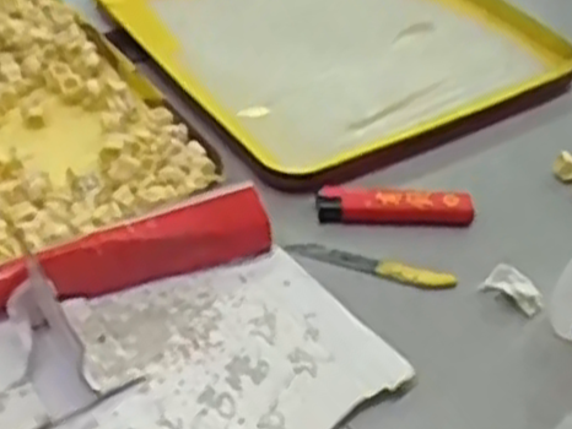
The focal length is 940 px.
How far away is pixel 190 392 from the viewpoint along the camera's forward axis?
15.06 inches

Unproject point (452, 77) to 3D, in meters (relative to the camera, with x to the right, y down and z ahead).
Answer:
(0.099, -0.082, 0.556)

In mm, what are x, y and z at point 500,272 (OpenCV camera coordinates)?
(99, 27, 435)

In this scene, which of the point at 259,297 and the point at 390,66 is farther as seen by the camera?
the point at 390,66

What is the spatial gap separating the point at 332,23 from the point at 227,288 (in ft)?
0.791

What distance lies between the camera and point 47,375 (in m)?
0.377

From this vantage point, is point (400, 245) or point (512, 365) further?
point (400, 245)

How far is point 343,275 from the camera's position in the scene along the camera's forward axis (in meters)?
0.433

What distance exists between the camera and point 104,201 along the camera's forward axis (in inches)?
17.59

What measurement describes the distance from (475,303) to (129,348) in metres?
0.157

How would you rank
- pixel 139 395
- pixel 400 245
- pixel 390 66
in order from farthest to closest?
pixel 390 66, pixel 400 245, pixel 139 395

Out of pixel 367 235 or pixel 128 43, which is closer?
pixel 367 235

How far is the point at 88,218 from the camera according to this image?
43.8cm

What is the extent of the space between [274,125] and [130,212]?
4.64 inches

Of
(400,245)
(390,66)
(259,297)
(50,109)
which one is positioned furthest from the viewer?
(390,66)

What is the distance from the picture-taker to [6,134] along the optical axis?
19.60 inches

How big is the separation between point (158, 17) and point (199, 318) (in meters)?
0.246

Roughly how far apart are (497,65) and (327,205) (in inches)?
6.76

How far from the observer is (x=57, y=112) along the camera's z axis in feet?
1.678

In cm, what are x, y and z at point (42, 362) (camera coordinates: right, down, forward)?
(-9.8, 6.0, 38.1)

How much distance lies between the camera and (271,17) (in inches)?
23.64

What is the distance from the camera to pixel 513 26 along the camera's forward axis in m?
0.625

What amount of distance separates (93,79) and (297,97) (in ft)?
0.384
